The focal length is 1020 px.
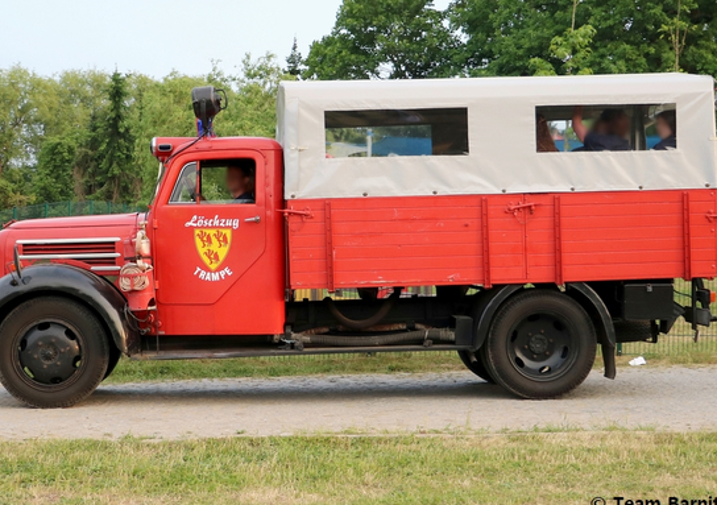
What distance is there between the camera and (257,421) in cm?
886

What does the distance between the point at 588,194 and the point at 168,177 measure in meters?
4.08

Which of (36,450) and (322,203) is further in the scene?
(322,203)

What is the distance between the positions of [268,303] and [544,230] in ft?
9.10

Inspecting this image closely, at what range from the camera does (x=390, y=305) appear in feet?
33.9

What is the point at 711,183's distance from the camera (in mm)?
10025

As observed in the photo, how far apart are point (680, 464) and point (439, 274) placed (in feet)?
11.6

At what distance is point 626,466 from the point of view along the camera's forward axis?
676 cm

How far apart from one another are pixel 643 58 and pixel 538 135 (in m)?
26.8

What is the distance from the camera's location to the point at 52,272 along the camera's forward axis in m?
9.51

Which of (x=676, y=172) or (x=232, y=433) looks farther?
(x=676, y=172)

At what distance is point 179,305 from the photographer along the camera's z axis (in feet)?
32.2

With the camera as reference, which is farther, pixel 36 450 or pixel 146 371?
pixel 146 371

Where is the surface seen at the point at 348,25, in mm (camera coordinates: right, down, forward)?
(-431, -9847, 44364)

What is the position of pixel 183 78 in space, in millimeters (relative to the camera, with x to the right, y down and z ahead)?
(-7233, -7206, 42147)

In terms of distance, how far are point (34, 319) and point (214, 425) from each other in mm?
2198

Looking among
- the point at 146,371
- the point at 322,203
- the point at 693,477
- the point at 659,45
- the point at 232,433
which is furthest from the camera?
the point at 659,45

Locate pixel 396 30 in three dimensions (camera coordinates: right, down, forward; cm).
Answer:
(162, -956, 4416)

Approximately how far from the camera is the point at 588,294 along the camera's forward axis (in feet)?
32.9

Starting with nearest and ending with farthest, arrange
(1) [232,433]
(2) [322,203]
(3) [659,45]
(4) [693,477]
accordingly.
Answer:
(4) [693,477], (1) [232,433], (2) [322,203], (3) [659,45]

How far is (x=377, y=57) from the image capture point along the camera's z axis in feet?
148

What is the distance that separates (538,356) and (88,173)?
2197 inches

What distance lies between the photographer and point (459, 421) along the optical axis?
874 cm
